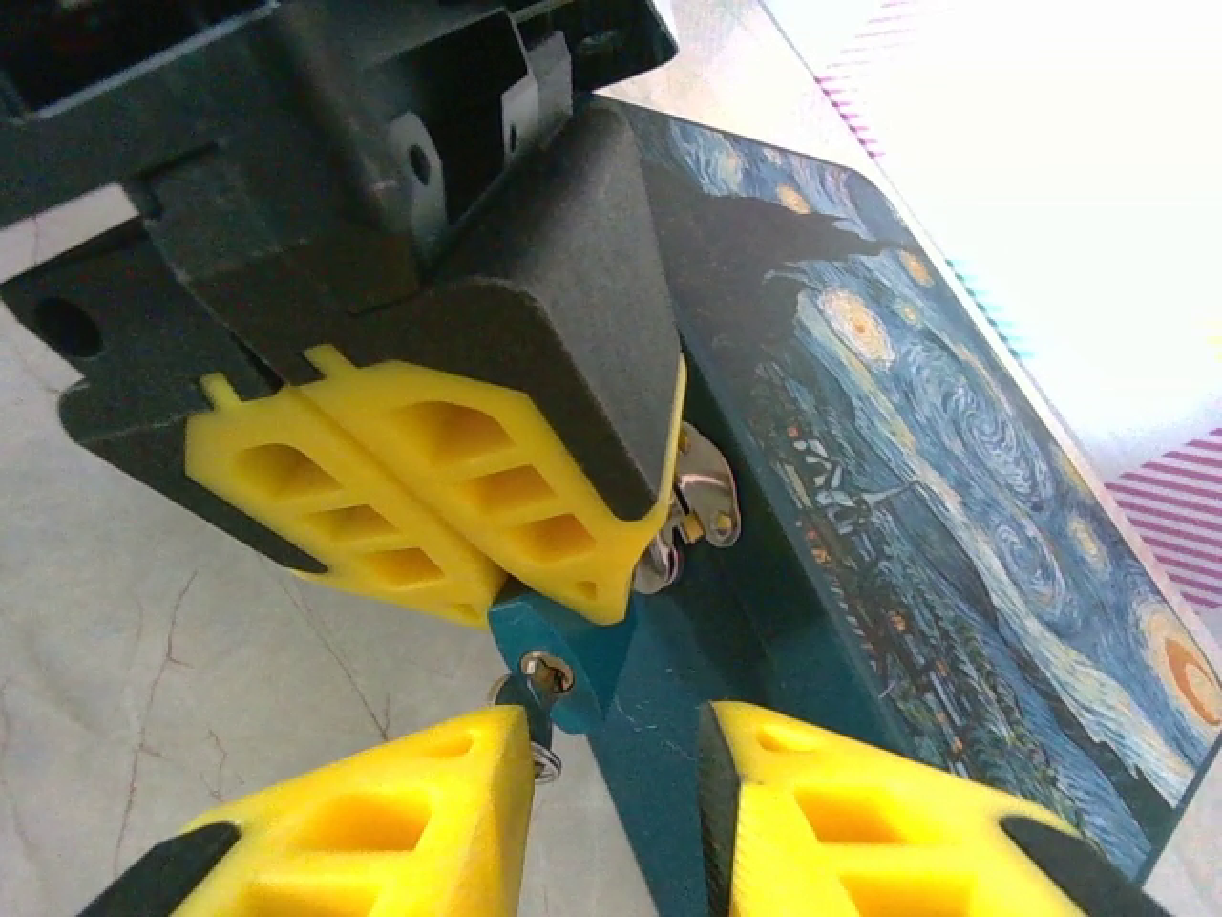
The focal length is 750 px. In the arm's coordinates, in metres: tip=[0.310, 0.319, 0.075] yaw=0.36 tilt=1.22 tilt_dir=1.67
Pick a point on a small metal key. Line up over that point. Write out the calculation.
Small metal key: pixel (547, 736)
Going straight down, the gripper lands at: (554, 773)
Error right in the picture ≈ -0.002 m
Error up in the picture ≈ 0.004 m
Picture right, in the arm's axes = (cos(yaw), sin(yaw)) = (cos(0.36), sin(0.36)) = (0.936, 0.352)
Picture up, in the arm's axes = (-sin(yaw), cos(yaw)) = (-0.352, 0.936)
Move = error right * picture right + error up * picture up = -0.002 * (0.936, 0.352) + 0.004 * (-0.352, 0.936) = (-0.003, 0.003) m
Goal = tip + move = (0.310, 0.319) + (-0.003, 0.003) = (0.307, 0.322) m
Length of the move = sqrt((-0.003)^2 + 0.003^2) = 0.004 m
Lined up to begin with (within 0.02 m)? 0.004 < 0.02, so yes
